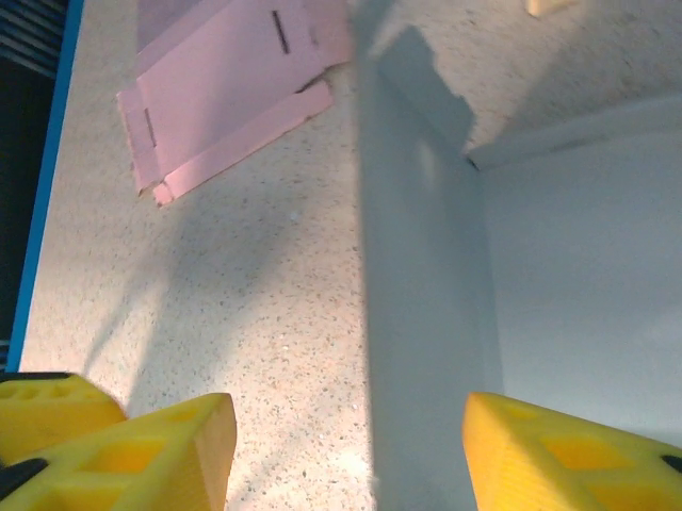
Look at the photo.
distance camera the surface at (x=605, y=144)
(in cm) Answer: 26.8 cm
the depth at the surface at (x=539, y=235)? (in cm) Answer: 28.0 cm
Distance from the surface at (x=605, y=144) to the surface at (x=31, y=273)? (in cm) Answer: 74.8 cm
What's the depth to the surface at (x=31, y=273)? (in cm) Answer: 63.2 cm
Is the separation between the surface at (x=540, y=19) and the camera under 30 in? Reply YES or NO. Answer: YES
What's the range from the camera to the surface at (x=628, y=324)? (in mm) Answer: 250 mm
